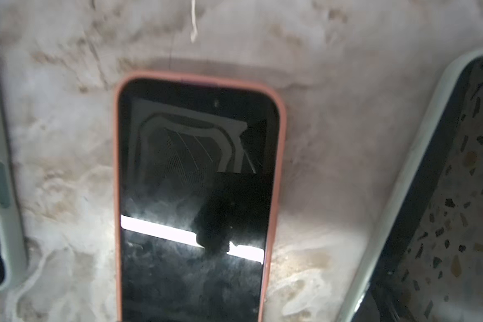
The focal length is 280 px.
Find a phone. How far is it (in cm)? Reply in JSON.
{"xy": [200, 130], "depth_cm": 11.8}
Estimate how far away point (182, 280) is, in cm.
13.5
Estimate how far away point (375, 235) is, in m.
0.13
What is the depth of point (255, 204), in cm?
12.3
